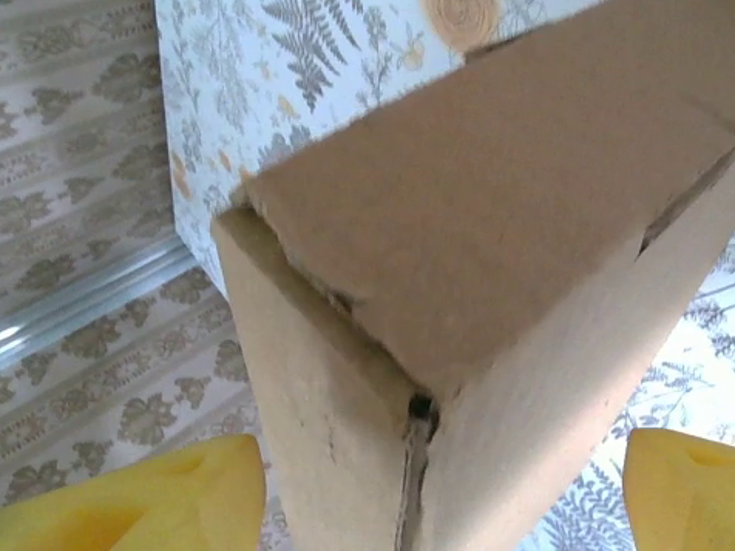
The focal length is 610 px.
How far in the gripper's pointing direction does the box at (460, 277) lie beyond the fingertips? Reply in plain English.

The box: 0.8 centimeters.

Is the closest approach of the TCP's axis to the box within 1.5 centimeters? Return a boolean.

False

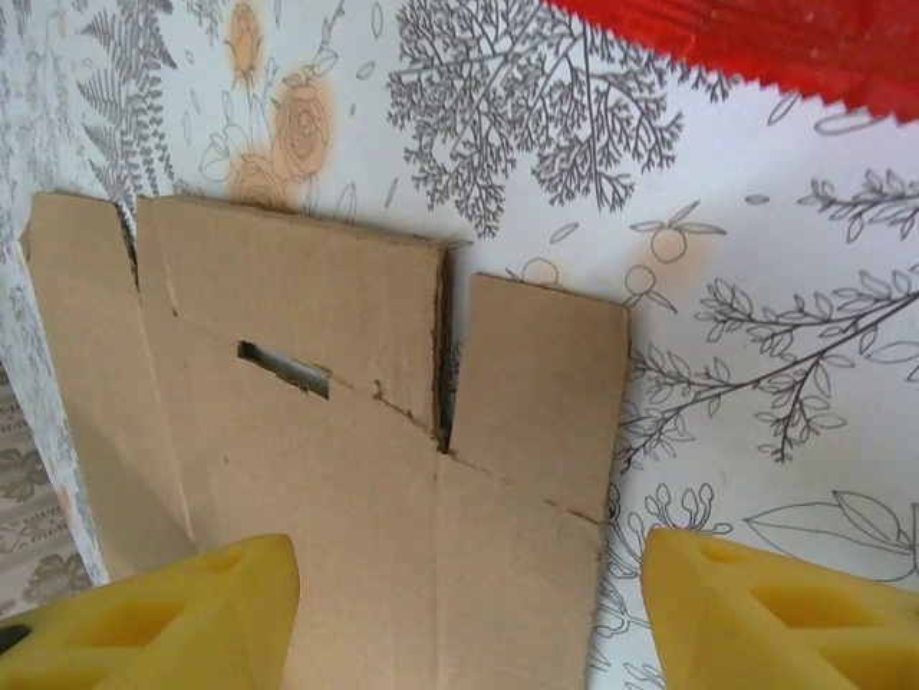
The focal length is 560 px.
How far in the gripper's pointing direction does the paper box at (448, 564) lie beyond the fingertips? Reply in plain English.

The paper box: 5.4 centimeters.

Is the closest approach of the TCP's axis to the paper box within 3.5 centimeters? Return a boolean.

False

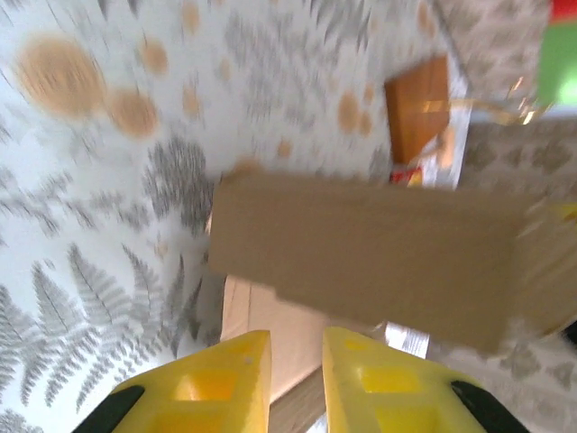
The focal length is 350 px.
How far in the gripper's pointing direction does the paper box at (442, 263) lie beyond the fingertips? Reply in plain English.

The paper box at (442, 263): 4.8 centimeters.

